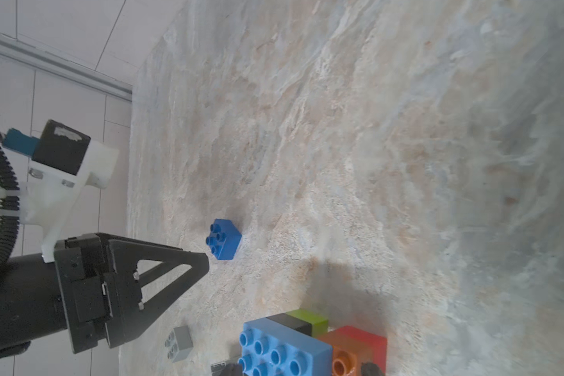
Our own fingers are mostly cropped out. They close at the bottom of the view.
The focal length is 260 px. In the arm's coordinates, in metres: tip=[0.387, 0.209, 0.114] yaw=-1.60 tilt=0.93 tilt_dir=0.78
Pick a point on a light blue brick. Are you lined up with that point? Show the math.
Light blue brick: pixel (284, 362)
Going straight down, the gripper lands at: (411, 324)
Gap right in the image ≈ -0.051 m
Gap up in the image ≈ -0.020 m
Image right, in the arm's axes = (cos(yaw), sin(yaw)) = (cos(-1.60), sin(-1.60)) = (-0.029, -1.000)
Image up, in the arm's axes = (-sin(yaw), cos(yaw)) = (1.000, -0.029)
Move = gap right · image right + gap up · image up = -0.051 · (-0.029, -1.000) + (-0.020) · (1.000, -0.029) = (-0.019, 0.052) m
New position = tip + move = (0.387, 0.209) + (-0.019, 0.052) = (0.368, 0.261) m
Length of the move = √((-0.019)² + 0.052²) = 0.055 m
Lined up (within 0.02 m)? 0.055 ≥ 0.02, so no
